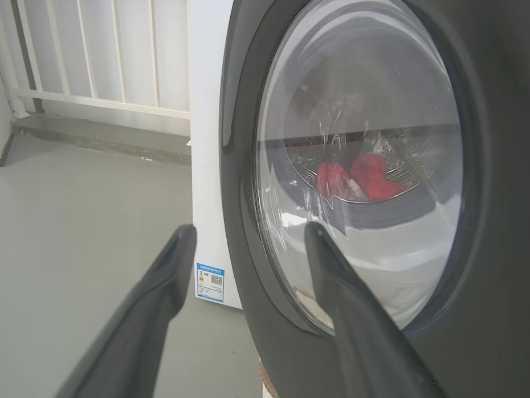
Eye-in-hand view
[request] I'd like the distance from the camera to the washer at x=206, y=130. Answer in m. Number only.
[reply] 0.476
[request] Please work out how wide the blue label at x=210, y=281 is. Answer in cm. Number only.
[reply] 7.3
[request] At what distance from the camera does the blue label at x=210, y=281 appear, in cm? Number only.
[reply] 66.0
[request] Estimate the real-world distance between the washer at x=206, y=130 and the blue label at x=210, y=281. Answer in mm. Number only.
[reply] 361
